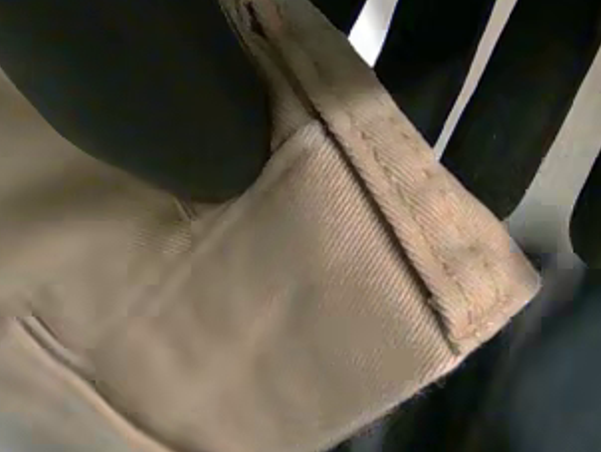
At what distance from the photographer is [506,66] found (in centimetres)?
13.8

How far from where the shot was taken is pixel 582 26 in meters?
0.13

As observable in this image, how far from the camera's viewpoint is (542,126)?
0.14 metres

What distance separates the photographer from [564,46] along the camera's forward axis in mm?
135

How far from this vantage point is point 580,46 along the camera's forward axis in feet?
0.45
